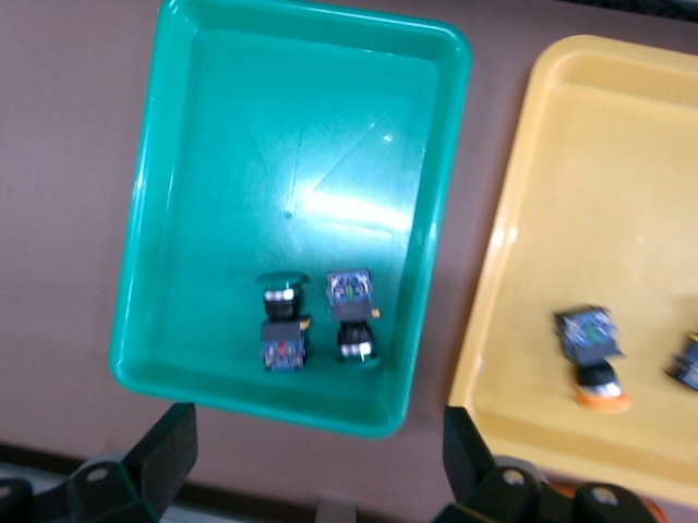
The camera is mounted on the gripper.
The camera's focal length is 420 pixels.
Distance (the yellow tray @ x=589, y=196, point x=311, y=485): 34.4 cm
camera-nearest of point x=311, y=485 and point x=589, y=61: point x=589, y=61
straight-line distance point x=610, y=309 to point x=221, y=470: 36.4 cm
Distance (point x=344, y=53, point x=648, y=351): 35.7 cm
point x=221, y=470 range from camera: 37.5 cm
d(point x=589, y=61, point x=168, y=499): 38.1 cm
